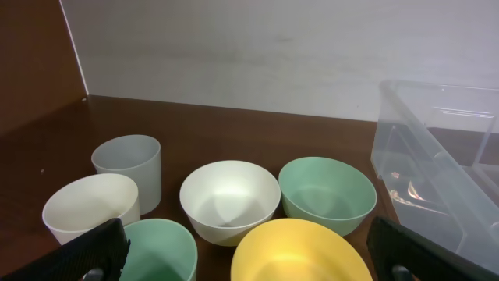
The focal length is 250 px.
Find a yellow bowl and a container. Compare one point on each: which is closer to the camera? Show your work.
Yellow bowl: pixel (290, 250), depth ≈ 26.6 cm
Container: pixel (229, 190), depth ≈ 35.6 cm
Comparison: 26.6 < 35.6
Closer to the camera: yellow bowl
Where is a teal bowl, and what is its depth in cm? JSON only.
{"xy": [328, 191], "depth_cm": 36.9}
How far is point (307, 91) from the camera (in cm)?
59.3
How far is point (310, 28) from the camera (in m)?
0.527
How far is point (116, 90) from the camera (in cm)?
67.3
